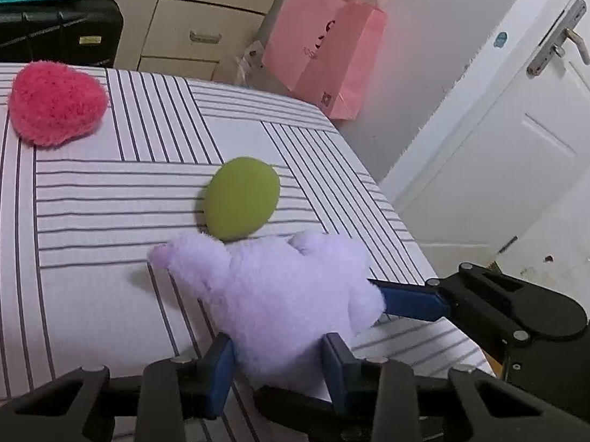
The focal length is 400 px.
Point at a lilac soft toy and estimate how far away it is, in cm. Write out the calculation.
Pixel: (275, 293)
Endpoints: (266, 237), (267, 384)
Size in pixels = √((267 - 266)² + (384 - 237)²) = 147 px
True size ≈ 6.0 cm
Depth = focal length · true size / size in pixels = 400 · 6.0 / 147 = 16.3 cm
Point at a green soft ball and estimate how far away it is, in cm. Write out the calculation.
Pixel: (242, 196)
Endpoints: (209, 184), (271, 215)
Size in pixels = √((271 - 209)² + (215 - 184)²) = 69 px
True size ≈ 3.8 cm
Depth = focal length · true size / size in pixels = 400 · 3.8 / 69 = 22.0 cm
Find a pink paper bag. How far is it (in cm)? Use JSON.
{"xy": [325, 36], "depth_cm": 80.7}
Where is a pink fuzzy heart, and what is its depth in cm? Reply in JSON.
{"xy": [56, 104], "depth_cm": 19.4}
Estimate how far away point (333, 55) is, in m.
0.78
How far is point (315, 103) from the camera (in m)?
0.84
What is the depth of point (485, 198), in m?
1.05
